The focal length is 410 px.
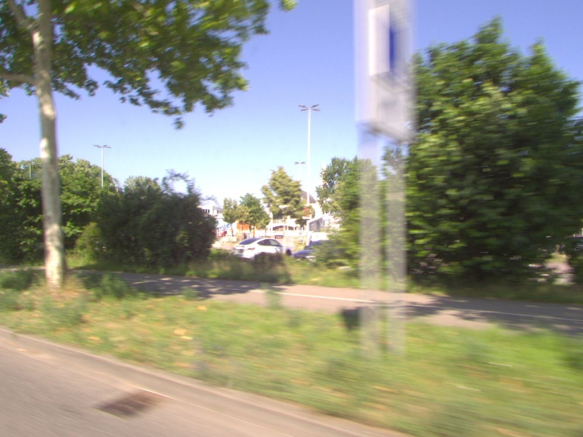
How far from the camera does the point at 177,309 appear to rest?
8.03m

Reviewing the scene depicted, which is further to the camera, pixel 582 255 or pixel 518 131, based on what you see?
pixel 582 255

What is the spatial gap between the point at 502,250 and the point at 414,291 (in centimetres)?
228

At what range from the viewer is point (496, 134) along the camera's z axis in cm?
1006

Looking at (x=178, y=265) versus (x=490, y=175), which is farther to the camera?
(x=178, y=265)

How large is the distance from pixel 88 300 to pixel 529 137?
10.6 m

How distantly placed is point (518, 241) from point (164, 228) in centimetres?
1318

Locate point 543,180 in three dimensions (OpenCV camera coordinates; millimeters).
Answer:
(5692, -810, 9432)

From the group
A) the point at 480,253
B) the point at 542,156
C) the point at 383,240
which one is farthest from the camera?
the point at 383,240

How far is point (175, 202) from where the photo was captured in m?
17.2

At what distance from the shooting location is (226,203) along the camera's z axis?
4989 cm

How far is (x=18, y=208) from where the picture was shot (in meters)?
22.6

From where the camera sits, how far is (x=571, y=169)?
9186 mm

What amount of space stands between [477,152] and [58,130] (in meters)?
10.0

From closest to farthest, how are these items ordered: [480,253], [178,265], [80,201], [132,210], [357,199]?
[480,253] → [357,199] → [178,265] → [132,210] → [80,201]

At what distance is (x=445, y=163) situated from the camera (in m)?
10.6

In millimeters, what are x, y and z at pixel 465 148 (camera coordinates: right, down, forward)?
(4361, -1668, 10468)

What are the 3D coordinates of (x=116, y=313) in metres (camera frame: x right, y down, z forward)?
(-3.15, 1.66, 7.41)

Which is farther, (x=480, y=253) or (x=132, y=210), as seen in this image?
(x=132, y=210)

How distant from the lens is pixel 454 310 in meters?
8.01

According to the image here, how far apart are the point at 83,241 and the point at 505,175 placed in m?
19.9

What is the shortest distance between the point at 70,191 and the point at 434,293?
805 inches

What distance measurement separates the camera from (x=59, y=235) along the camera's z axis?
9.50 meters
